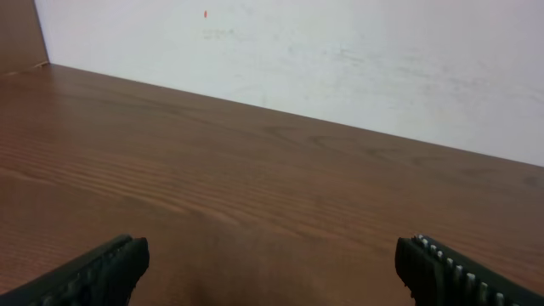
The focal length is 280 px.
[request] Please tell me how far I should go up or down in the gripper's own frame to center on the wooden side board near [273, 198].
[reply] 15 cm down
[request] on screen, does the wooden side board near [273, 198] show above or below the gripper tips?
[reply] above
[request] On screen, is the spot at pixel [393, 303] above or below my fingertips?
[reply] below
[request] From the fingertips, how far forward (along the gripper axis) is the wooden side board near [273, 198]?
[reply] 25 cm
